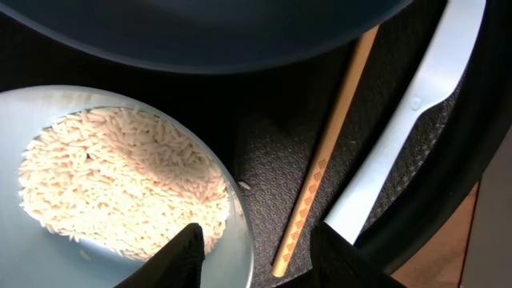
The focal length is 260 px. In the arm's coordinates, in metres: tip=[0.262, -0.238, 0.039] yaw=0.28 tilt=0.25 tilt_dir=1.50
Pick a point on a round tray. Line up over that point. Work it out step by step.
Round tray: at (272, 144)
Going straight down, the gripper lands at: (248, 190)
Error right in the picture ≈ 0.011 m
Error up in the picture ≈ 0.025 m
Picture right, in the arm's axes = (cos(yaw), sin(yaw)) = (cos(0.28), sin(0.28)) = (0.961, 0.276)
Picture up, in the arm's axes = (-sin(yaw), cos(yaw)) = (-0.276, 0.961)
Move = error right × picture right + error up × picture up = 0.011 × (0.961, 0.276) + 0.025 × (-0.276, 0.961) = (0.004, 0.027) m
Goal = tip + move = (0.262, -0.238) + (0.004, 0.027) = (0.266, -0.211) m
Distance to move = √(0.004² + 0.027²) = 0.027 m
Lined up before moving (within 0.02 m)? 0.027 ≥ 0.02, so no
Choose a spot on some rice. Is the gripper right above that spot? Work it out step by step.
Rice: at (119, 176)
Going straight down, the gripper lands at: (248, 190)
Error right in the picture ≈ -0.061 m
Error up in the picture ≈ 0.012 m
Picture right, in the arm's axes = (cos(yaw), sin(yaw)) = (cos(0.28), sin(0.28)) = (0.961, 0.276)
Picture up, in the arm's axes = (-sin(yaw), cos(yaw)) = (-0.276, 0.961)
Move = error right × picture right + error up × picture up = -0.061 × (0.961, 0.276) + 0.012 × (-0.276, 0.961) = (-0.062, -0.005) m
Goal = tip + move = (0.262, -0.238) + (-0.062, -0.005) = (0.200, -0.243) m
Distance to move = √((-0.062)² + (-0.005)²) = 0.062 m
Lined up (within 0.02 m)? 0.062 ≥ 0.02, so no
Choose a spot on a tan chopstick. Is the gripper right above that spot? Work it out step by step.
Tan chopstick: at (325, 160)
Going straight down, the gripper lands at: (248, 190)
Error right in the picture ≈ 0.038 m
Error up in the picture ≈ 0.017 m
Picture right, in the arm's axes = (cos(yaw), sin(yaw)) = (cos(0.28), sin(0.28)) = (0.961, 0.276)
Picture up, in the arm's axes = (-sin(yaw), cos(yaw)) = (-0.276, 0.961)
Move = error right × picture right + error up × picture up = 0.038 × (0.961, 0.276) + 0.017 × (-0.276, 0.961) = (0.032, 0.027) m
Goal = tip + move = (0.262, -0.238) + (0.032, 0.027) = (0.294, -0.211) m
Distance to move = √(0.032² + 0.027²) = 0.042 m
Lined up (within 0.02 m)? 0.042 ≥ 0.02, so no
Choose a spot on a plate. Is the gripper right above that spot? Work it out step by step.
Plate: at (200, 32)
Going straight down, the gripper lands at: (248, 190)
Error right in the picture ≈ -0.022 m
Error up in the picture ≈ 0.076 m
Picture right, in the arm's axes = (cos(yaw), sin(yaw)) = (cos(0.28), sin(0.28)) = (0.961, 0.276)
Picture up, in the arm's axes = (-sin(yaw), cos(yaw)) = (-0.276, 0.961)
Move = error right × picture right + error up × picture up = -0.022 × (0.961, 0.276) + 0.076 × (-0.276, 0.961) = (-0.042, 0.067) m
Goal = tip + move = (0.262, -0.238) + (-0.042, 0.067) = (0.220, -0.171) m
Distance to move = √((-0.042)² + 0.067²) = 0.079 m
Lined up (within 0.02 m)? 0.079 ≥ 0.02, so no
